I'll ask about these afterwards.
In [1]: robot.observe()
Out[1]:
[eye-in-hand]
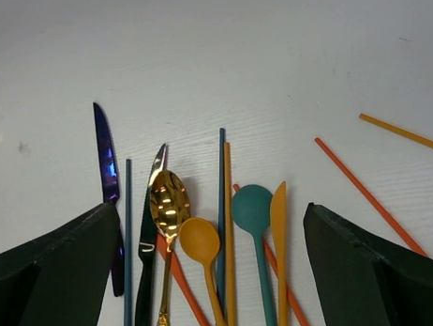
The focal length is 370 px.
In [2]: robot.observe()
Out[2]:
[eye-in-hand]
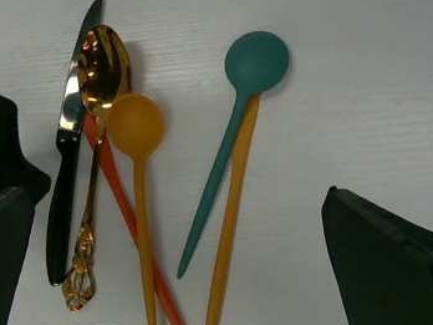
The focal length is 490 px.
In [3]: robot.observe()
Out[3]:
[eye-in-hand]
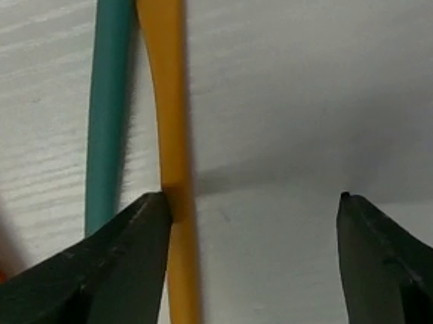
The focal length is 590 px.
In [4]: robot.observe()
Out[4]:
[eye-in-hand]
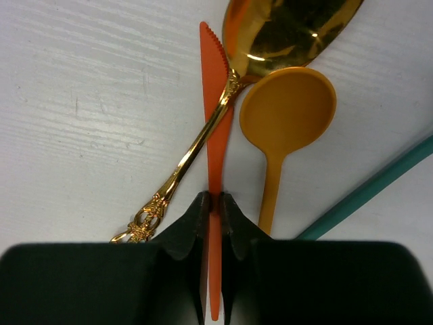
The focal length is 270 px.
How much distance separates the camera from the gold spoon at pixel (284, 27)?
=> about 101 millimeters
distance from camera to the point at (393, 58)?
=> about 114 millimeters
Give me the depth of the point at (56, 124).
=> about 133 millimeters
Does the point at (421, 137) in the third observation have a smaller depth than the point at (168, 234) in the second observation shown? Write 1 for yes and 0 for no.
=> 1
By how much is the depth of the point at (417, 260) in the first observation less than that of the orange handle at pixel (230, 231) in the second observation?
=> 242 millimeters
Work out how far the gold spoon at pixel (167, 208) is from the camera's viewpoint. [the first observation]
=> about 348 millimeters
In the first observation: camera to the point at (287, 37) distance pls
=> about 357 millimeters
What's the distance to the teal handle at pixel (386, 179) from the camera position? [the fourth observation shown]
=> about 134 millimeters
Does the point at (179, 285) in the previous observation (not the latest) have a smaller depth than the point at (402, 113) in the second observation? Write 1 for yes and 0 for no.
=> 1
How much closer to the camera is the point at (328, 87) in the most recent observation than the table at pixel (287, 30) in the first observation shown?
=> 249 millimeters
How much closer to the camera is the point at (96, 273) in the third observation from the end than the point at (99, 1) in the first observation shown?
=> 88 millimeters
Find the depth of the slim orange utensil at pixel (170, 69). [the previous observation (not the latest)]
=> about 138 millimeters
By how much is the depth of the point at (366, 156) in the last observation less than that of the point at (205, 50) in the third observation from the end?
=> 202 millimeters
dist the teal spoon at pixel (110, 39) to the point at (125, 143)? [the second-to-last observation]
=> about 29 millimeters
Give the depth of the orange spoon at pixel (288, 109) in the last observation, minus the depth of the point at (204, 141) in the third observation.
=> -32 millimeters
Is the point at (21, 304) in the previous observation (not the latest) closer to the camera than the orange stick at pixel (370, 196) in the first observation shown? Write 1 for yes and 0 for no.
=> 1
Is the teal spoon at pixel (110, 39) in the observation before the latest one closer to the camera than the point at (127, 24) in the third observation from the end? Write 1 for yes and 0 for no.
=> 1
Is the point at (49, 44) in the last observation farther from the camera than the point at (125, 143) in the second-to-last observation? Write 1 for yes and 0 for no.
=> 0
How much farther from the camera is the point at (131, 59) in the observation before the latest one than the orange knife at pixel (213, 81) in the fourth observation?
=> 21 millimeters
